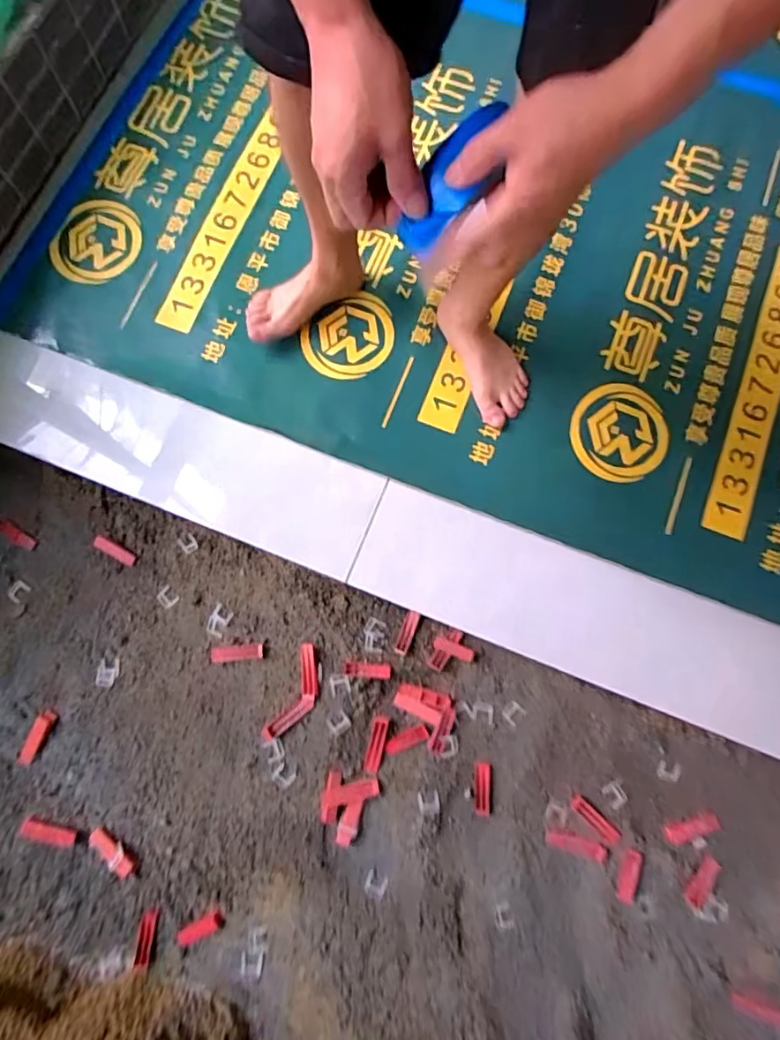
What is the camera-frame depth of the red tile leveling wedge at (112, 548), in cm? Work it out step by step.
Opposite edges: (94, 539), (135, 563)
Actual size across the view: about 8.2 cm
Size in pixels = sqrt((135 - 94)^2 + (563 - 539)^2) = 48 px
Focal length: about 520 px
Distance from the camera = focal length * actual size / size in pixels = 520 * 8.2 / 48 = 88.8 cm
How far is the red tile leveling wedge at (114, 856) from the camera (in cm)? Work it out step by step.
Opposite edges: (92, 830), (132, 875)
Actual size across the view: about 9.3 cm
Size in pixels = sqrt((132 - 92)^2 + (875 - 830)^2) = 60 px
Distance from the camera = focal length * actual size / size in pixels = 520 * 9.3 / 60 = 80.6 cm
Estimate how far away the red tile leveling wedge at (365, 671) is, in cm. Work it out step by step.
Opposite edges: (344, 668), (391, 672)
Actual size across the view: about 7.8 cm
Size in pixels = sqrt((391 - 344)^2 + (672 - 668)^2) = 47 px
Distance from the camera = focal length * actual size / size in pixels = 520 * 7.8 / 47 = 86.3 cm
